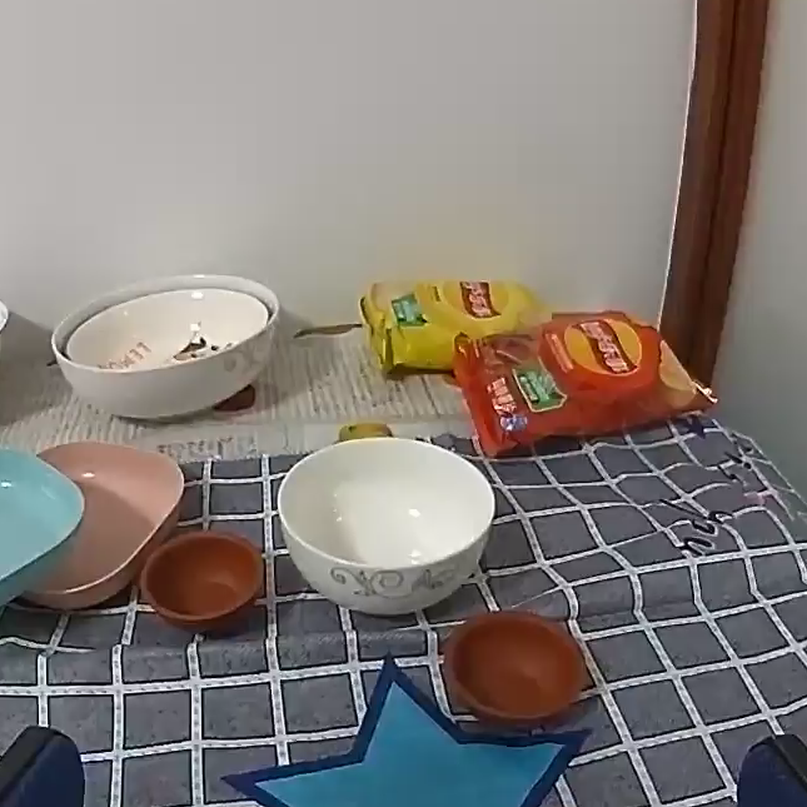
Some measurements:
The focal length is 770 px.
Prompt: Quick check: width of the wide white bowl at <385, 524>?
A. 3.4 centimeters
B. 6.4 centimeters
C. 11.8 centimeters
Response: C.

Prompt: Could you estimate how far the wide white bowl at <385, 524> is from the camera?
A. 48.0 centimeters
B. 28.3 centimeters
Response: A.

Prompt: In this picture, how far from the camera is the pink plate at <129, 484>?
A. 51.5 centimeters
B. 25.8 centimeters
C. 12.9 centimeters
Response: A.

